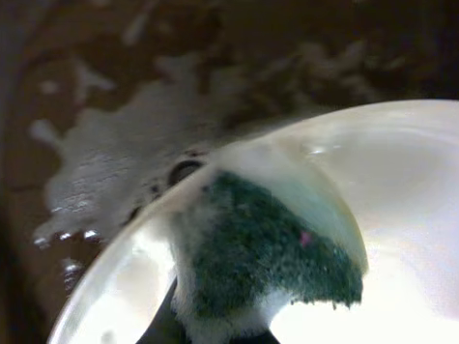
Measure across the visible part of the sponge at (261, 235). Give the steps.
True size ≈ 5.2 cm
Endpoints: (176, 263), (344, 210)
Size in pixels = √((344 − 176)² + (263 − 210)²) = 176 px
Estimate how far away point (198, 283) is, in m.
0.08
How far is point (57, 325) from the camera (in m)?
0.10
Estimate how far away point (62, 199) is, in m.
0.09
